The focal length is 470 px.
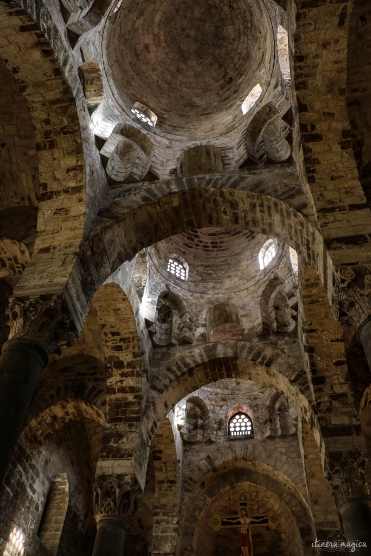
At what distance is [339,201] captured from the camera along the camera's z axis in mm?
6652

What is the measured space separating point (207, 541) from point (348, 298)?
368 inches

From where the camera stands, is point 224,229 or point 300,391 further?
point 224,229

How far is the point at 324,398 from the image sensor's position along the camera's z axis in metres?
8.44

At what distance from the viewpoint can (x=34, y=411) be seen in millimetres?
10125

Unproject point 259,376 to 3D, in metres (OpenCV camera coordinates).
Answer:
(1.57, 2.08, 10.06)

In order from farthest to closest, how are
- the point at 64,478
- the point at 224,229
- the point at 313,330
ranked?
the point at 224,229 > the point at 64,478 > the point at 313,330

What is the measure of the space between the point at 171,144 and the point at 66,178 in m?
3.88

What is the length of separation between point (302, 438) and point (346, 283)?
19.6 ft

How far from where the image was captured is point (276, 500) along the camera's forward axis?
12219 millimetres

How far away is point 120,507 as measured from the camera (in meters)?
7.72

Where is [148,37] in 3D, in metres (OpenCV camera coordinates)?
(-1.02, -6.56, 12.93)

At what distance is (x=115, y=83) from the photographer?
10.8 m

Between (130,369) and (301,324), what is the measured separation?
3456 millimetres

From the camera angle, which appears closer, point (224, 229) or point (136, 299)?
point (136, 299)

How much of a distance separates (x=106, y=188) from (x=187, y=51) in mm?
7388

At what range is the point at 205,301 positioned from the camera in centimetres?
1185

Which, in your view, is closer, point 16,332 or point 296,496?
point 16,332

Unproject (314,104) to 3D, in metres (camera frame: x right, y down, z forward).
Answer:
(1.90, -2.57, 7.02)

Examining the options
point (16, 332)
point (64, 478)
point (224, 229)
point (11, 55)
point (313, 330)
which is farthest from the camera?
point (224, 229)

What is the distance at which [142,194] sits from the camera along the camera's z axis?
26.7ft

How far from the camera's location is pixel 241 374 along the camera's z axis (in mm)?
10328

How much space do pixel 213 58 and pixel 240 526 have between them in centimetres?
1208
